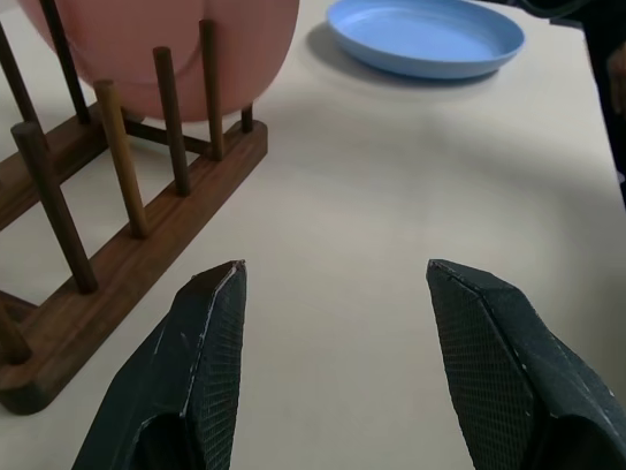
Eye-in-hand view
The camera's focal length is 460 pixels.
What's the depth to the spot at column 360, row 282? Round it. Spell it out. Twenty-three centimetres
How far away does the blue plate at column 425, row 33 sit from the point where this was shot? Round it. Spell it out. Forty-nine centimetres
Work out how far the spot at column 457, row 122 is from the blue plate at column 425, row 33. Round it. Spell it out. Eighteen centimetres
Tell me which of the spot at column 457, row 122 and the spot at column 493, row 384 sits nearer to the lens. The spot at column 493, row 384
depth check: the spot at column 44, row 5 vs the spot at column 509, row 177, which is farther The spot at column 509, row 177
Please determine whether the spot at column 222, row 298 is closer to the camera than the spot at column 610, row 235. Yes
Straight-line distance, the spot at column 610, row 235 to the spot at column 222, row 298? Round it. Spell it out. Twenty-seven centimetres
